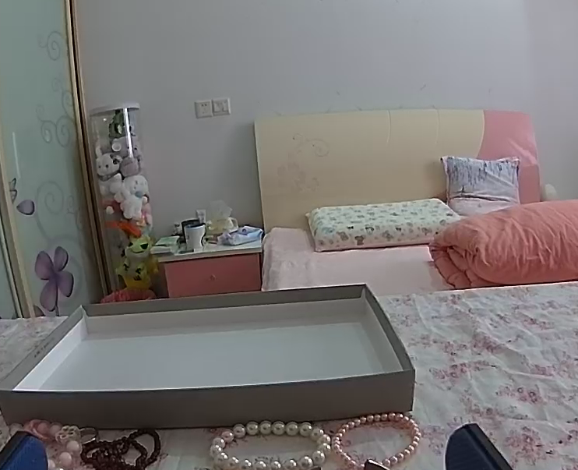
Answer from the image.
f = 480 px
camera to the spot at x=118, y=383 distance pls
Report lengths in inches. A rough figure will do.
16 in
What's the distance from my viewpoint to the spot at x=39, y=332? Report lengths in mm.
536 mm
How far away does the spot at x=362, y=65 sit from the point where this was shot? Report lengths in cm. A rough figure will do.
234 cm
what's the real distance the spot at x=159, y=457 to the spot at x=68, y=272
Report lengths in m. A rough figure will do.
1.97 m
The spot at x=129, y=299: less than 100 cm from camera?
no
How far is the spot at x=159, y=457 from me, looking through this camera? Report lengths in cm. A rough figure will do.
29 cm
